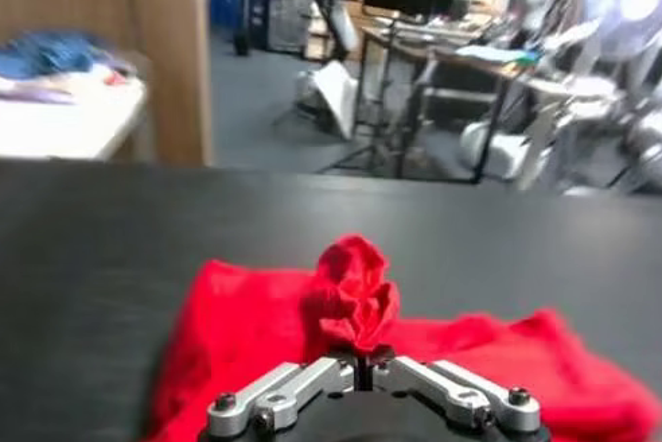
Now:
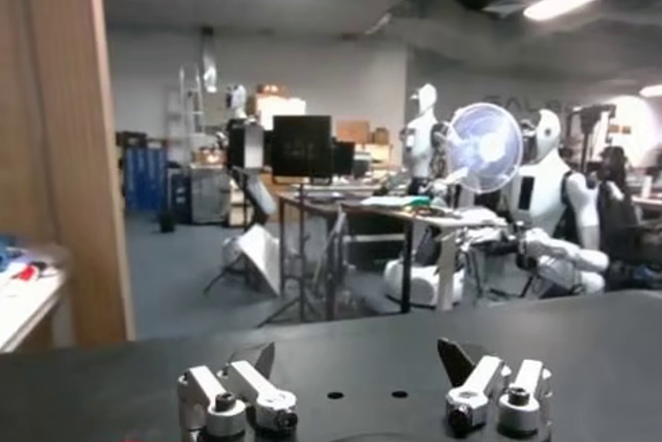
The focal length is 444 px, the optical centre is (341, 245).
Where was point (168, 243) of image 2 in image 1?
[243, 68]
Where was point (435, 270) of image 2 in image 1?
[521, 141]
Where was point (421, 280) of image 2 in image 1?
[501, 150]
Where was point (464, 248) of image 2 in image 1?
[561, 123]
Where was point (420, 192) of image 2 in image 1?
[526, 48]
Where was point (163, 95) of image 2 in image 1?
out of view
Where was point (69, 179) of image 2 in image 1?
out of view
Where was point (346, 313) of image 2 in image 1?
[414, 171]
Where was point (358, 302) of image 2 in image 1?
[429, 162]
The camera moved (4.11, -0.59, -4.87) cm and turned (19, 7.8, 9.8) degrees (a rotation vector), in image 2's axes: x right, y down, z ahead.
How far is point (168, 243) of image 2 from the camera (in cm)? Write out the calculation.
Same point in image 1: (243, 68)
Lens distortion: small
Without the rotation = (243, 68) rotated by (-19, -7.8, -9.8) degrees = (170, 243)
Disparity in x = 170 - 168 = 2 px, too small to triangulate
Estimated depth ≈ 500.3 cm
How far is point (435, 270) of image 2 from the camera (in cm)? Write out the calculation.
Same point in image 1: (521, 141)
Lens distortion: small
Without the rotation = (521, 141) rotated by (-19, -7.8, -9.8) degrees = (443, 269)
Disparity in x = 443 - 435 = 8 px, too small to triangulate
Estimated depth ≈ 302.7 cm
